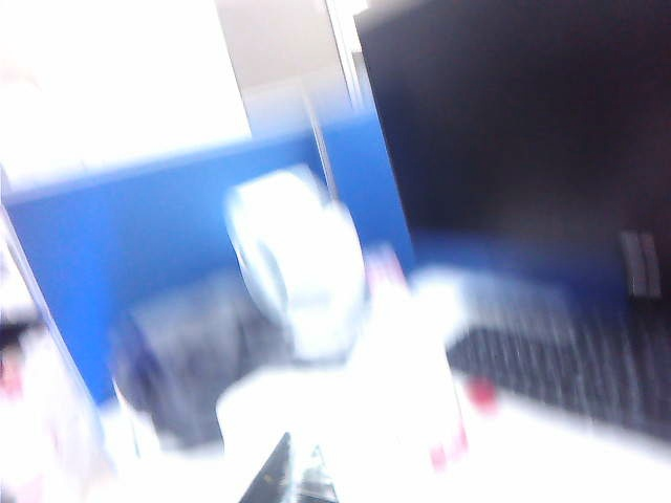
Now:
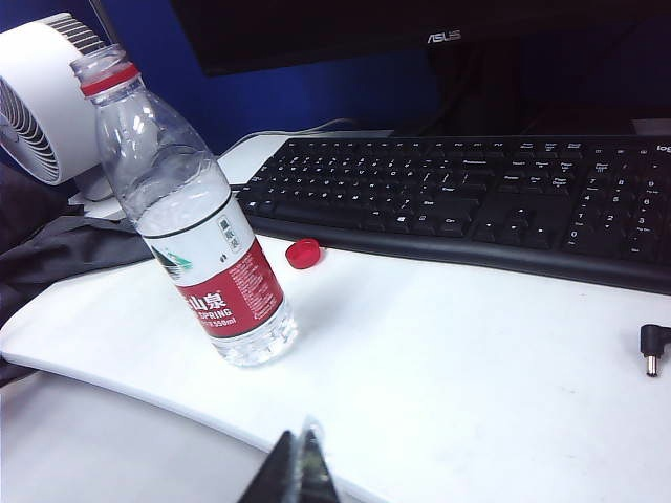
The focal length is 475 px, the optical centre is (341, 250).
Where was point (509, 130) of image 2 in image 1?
out of view
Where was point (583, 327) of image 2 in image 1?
out of view
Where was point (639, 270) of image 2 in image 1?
out of view
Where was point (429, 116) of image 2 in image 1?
[608, 312]
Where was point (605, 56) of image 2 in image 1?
out of view
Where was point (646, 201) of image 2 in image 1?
out of view
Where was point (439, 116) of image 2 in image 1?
[623, 324]
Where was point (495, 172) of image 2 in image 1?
out of view
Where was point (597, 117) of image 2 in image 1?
out of view
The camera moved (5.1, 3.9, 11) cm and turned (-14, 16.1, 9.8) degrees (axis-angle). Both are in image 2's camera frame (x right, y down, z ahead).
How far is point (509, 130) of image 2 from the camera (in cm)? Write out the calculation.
Same point in image 1: out of view, so can't triangulate
Depth by eye ≈ 46.9 cm
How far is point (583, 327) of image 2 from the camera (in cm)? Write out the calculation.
Same point in image 1: out of view, so can't triangulate
Depth by eye ≈ 30.5 cm
